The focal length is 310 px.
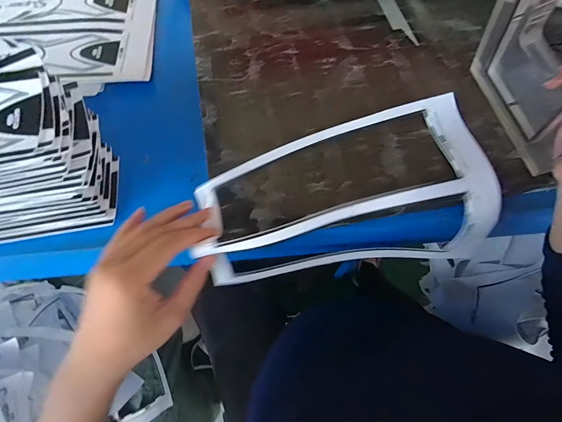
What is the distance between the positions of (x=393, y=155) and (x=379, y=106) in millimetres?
72

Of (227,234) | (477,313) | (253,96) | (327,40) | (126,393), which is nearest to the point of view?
(227,234)

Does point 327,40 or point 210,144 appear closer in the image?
point 210,144

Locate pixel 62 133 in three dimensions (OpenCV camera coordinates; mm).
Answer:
(-210, -74, 295)

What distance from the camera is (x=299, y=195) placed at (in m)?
0.332

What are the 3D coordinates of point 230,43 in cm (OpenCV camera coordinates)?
(-7.0, -23.3, 42.6)

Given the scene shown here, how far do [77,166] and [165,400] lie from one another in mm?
616

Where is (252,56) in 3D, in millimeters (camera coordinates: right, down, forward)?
(-39, -210, 418)

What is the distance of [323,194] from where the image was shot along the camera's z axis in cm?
33.1

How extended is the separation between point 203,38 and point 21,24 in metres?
0.280

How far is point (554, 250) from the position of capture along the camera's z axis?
1.072ft

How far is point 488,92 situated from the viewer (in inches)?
13.77

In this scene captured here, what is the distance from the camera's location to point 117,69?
0.423 m

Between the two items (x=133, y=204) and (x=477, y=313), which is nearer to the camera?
(x=133, y=204)

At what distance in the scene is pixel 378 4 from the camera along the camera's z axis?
0.461 m

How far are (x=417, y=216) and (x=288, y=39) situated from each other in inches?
11.60

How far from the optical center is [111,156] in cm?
37.4

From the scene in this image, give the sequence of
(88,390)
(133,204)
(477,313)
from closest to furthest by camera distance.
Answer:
(88,390), (133,204), (477,313)

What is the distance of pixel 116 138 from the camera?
1.282 ft

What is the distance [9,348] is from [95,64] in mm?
479

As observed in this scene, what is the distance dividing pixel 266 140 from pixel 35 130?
223 millimetres

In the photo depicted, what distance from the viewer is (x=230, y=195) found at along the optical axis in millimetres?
330

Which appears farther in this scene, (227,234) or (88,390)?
(227,234)
